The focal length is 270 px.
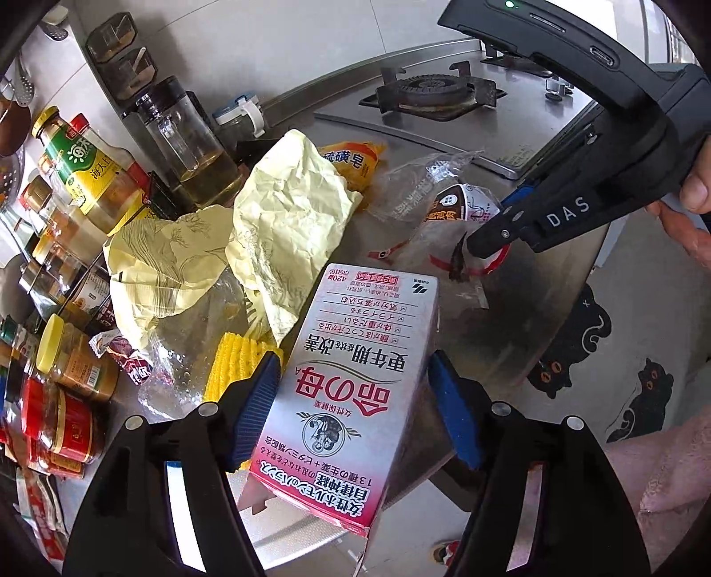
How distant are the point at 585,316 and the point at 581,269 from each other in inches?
40.31

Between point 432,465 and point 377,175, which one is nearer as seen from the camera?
point 432,465

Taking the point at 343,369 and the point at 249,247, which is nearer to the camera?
the point at 343,369

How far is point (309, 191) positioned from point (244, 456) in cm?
12.9

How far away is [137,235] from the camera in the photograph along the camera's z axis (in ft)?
0.379

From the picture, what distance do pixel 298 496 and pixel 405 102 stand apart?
472 mm

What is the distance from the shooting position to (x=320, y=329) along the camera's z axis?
0.382ft

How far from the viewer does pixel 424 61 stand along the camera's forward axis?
0.565 metres

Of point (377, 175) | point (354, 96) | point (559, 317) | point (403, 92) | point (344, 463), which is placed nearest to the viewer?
point (344, 463)

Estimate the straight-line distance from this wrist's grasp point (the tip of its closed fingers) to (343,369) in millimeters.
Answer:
26

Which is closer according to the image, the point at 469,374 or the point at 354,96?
the point at 469,374

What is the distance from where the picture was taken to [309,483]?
0.083 m

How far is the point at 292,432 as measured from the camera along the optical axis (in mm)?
96

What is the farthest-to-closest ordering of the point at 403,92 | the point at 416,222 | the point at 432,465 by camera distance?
the point at 403,92 → the point at 416,222 → the point at 432,465

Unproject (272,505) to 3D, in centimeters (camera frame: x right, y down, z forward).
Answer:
(-5.3, 13.9, 12.5)

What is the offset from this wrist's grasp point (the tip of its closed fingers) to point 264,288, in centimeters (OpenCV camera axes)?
(-4.9, -3.3, 1.2)

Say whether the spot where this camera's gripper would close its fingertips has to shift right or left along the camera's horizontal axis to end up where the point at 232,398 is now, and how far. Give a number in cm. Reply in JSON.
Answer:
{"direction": "left", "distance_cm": 4.1}

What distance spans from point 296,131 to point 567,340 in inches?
43.98

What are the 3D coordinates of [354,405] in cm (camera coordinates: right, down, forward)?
(0.0, 4.5, 9.7)

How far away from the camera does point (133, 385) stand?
0.208 meters

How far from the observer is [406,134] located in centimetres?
29.9

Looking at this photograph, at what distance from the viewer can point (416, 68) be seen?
0.529 metres

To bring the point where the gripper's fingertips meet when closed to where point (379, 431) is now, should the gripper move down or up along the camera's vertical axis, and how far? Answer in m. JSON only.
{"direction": "down", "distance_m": 0.019}

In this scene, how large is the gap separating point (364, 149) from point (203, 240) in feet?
0.562

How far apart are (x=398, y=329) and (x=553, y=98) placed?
50.7 centimetres

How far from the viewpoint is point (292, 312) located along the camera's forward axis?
5.62 inches

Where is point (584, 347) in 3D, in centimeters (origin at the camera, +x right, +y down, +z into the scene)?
(88.2, 23.8, 76.2)
